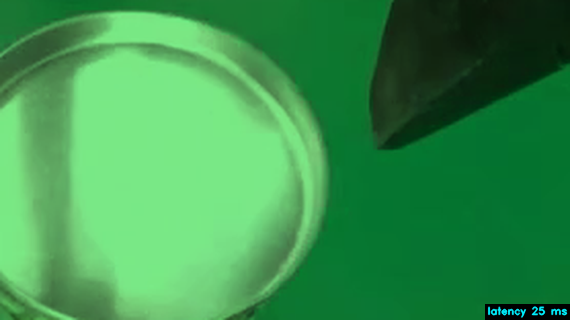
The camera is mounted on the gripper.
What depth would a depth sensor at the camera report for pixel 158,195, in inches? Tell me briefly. Around 5.9 inches.
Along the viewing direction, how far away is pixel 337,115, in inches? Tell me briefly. About 12.4 inches.
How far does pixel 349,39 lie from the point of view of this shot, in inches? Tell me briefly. Somewhere near 13.8 inches.
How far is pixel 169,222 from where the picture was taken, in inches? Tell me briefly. 5.8 inches or so.
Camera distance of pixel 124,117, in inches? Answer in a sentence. It's roughly 6.2 inches from the lens.
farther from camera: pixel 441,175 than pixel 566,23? yes
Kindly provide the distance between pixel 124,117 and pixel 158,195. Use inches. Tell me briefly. Just about 0.9 inches.
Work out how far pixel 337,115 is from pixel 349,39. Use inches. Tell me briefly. Straight line: 2.1 inches.
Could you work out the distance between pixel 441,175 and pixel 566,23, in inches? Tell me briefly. Around 9.7 inches, point to point.
